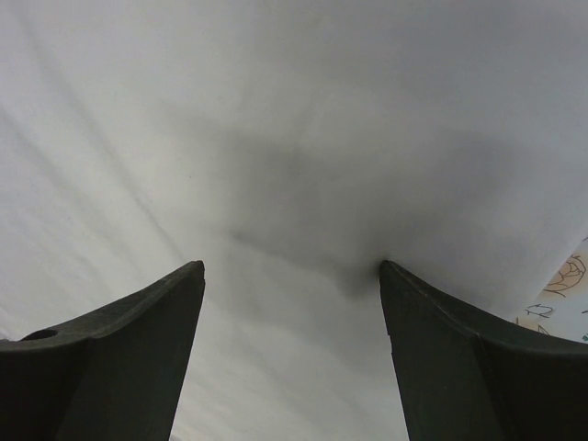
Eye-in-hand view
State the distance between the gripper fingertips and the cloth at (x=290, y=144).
Measured at the fingertips, my distance to the cloth at (x=290, y=144) is 5.1 cm.

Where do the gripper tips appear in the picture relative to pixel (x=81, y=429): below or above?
In the picture, the gripper tips are above pixel (x=81, y=429).

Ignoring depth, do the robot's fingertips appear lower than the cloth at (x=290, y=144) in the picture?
Yes.

